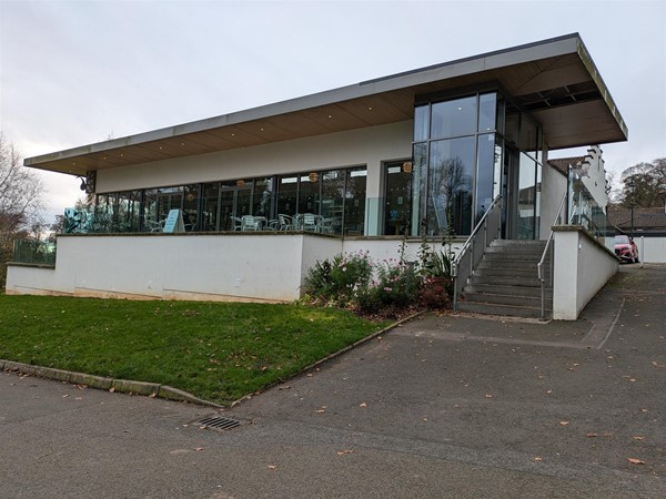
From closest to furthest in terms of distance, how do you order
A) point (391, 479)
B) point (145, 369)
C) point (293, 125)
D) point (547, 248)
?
point (391, 479) < point (145, 369) < point (547, 248) < point (293, 125)

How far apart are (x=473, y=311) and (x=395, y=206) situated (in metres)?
4.68

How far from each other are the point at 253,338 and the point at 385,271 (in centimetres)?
439

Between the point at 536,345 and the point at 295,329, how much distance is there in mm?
4131

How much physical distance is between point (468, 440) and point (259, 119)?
1391 centimetres

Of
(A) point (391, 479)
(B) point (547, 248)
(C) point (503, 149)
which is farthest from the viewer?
(C) point (503, 149)

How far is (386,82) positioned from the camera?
13.8m

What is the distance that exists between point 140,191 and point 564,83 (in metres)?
19.7

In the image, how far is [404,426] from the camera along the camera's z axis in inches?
201

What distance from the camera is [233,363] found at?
745 centimetres

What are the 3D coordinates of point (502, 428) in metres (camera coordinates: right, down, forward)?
(1.67, 1.77, 4.89)

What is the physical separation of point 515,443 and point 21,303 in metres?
16.2

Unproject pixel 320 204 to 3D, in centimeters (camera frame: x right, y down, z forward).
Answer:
(-46, -161, 1767)

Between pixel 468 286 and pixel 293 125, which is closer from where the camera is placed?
pixel 468 286

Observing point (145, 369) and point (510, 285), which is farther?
point (510, 285)

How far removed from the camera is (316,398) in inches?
244

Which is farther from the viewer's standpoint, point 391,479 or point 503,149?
point 503,149

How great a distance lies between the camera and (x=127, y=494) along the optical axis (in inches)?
143

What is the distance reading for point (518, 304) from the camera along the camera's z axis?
10.6 m

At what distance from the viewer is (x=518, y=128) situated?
51.4 ft

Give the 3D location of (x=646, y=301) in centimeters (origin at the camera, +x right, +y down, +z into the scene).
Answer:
(737, 121, 1162)

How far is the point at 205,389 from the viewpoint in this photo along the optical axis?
21.2 feet

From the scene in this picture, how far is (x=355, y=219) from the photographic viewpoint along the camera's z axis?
1492cm
